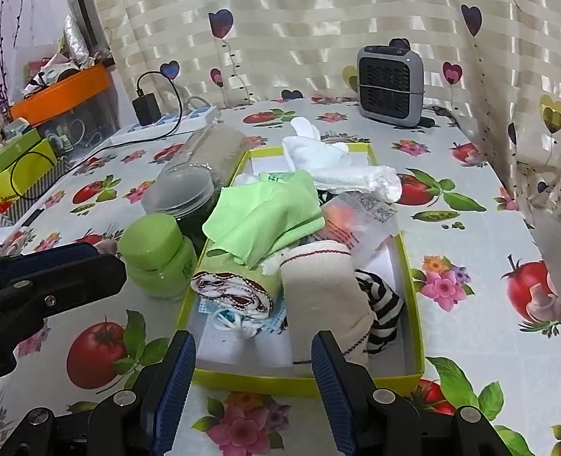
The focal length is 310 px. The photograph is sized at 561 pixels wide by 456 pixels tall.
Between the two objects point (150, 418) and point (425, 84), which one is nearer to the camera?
point (150, 418)

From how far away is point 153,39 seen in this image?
1.840 feet

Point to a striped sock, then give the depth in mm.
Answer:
(381, 311), 177 mm

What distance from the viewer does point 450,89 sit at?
52.6cm

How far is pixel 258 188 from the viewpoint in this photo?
216 mm

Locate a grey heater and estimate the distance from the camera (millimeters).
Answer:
(389, 79), 426 millimeters

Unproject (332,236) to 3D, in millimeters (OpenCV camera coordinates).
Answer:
(38, 6, 219)

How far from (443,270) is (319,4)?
1.767 ft

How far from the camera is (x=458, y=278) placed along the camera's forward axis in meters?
0.219

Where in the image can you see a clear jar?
[194,173]

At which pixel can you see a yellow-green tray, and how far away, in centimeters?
(278, 383), 15.3 centimeters

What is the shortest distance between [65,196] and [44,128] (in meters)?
0.318

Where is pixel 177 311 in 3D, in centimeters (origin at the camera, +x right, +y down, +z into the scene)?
(-8.4, 6.8, 23.1)

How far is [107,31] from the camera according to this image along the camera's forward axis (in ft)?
1.805

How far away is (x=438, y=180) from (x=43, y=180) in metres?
0.739

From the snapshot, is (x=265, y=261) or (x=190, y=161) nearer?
(x=265, y=261)

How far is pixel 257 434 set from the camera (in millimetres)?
150

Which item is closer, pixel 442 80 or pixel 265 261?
pixel 265 261

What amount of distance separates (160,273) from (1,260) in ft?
0.402

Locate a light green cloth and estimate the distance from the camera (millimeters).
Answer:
[268,217], 177 millimeters

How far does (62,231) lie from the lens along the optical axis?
0.368 m

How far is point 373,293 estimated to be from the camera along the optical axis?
0.186 metres

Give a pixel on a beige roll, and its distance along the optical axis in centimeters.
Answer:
[322,292], 15.7 centimeters
